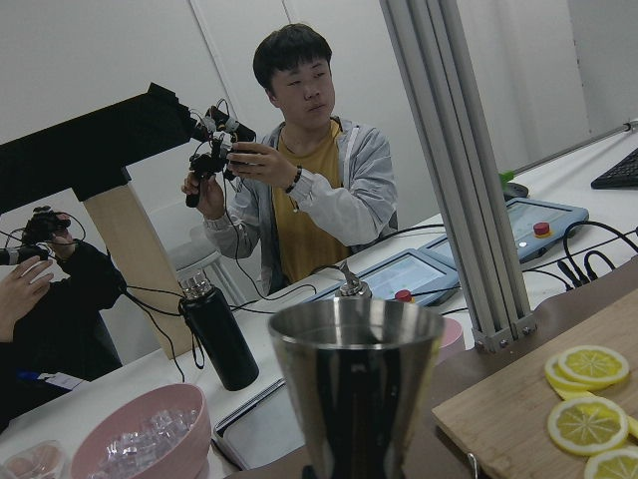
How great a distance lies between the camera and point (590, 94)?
207.7 centimetres

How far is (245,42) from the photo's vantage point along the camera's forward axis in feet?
7.321

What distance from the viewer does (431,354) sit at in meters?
0.111

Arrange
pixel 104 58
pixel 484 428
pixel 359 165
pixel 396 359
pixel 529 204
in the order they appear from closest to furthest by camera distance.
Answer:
pixel 396 359, pixel 484 428, pixel 529 204, pixel 359 165, pixel 104 58

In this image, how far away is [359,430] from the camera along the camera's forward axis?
0.112 m

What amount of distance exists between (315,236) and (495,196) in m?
0.846

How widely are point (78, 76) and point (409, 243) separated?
1715 mm

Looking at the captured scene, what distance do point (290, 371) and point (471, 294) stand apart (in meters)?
0.433

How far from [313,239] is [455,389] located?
85.1 cm

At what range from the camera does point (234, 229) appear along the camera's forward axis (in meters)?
1.253

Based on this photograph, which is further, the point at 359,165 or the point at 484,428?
the point at 359,165

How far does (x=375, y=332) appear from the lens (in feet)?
0.465

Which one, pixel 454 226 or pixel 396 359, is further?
pixel 454 226

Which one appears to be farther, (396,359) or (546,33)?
(546,33)

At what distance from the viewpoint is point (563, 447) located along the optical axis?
0.363 meters

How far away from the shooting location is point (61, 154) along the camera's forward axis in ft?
2.946

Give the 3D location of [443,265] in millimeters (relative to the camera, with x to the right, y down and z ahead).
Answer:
(246, 47, 925)

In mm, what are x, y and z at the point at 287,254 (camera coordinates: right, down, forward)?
(-95, 38, 1372)

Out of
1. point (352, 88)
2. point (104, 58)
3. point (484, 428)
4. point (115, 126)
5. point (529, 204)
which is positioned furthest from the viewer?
point (352, 88)

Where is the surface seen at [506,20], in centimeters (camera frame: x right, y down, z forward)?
(90.6, -107.2, 223.7)

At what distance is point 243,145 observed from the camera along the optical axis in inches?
39.18

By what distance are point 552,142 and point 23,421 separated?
7.932ft

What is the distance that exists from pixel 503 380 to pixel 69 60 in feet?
7.224
